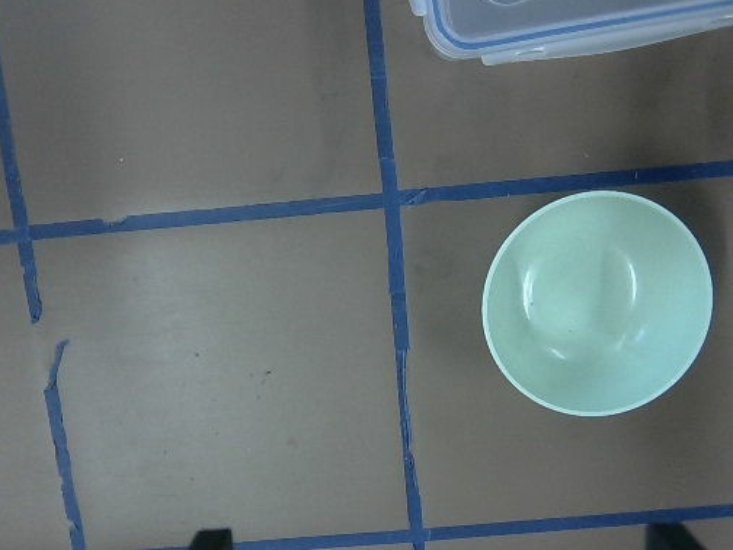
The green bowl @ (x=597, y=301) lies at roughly 45 centimeters from the camera.
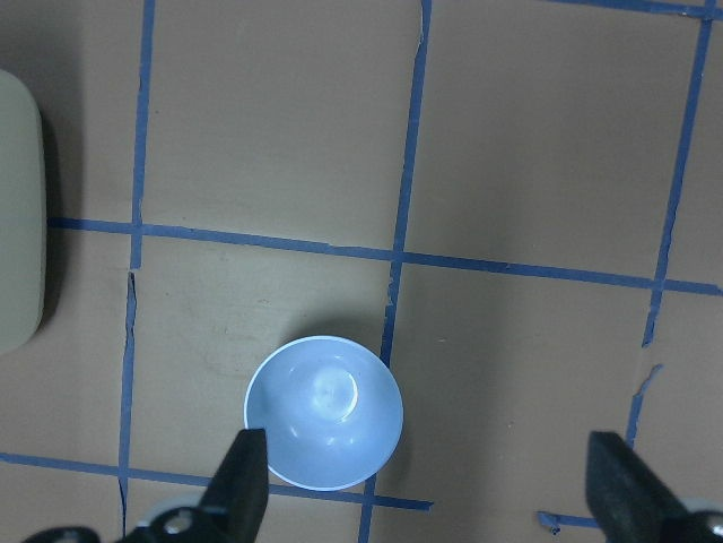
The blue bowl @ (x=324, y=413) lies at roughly 50 centimeters from the camera.
